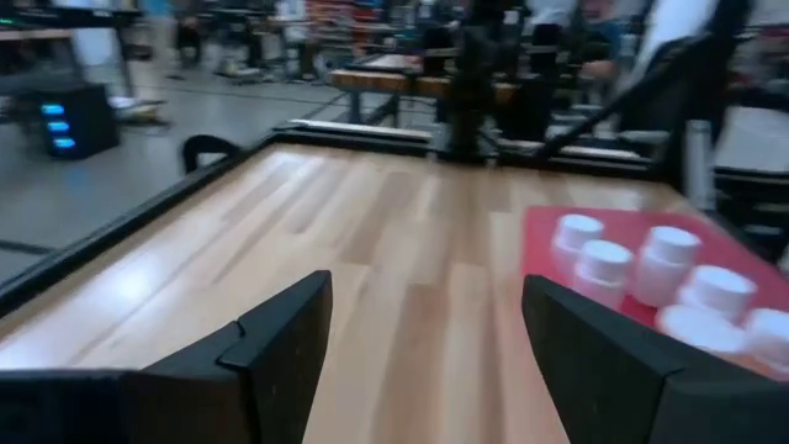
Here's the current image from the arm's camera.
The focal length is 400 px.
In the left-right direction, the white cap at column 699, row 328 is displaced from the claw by 18.9 cm to the right.
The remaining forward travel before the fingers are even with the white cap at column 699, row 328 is 12.6 cm.
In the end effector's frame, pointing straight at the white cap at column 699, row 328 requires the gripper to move down.
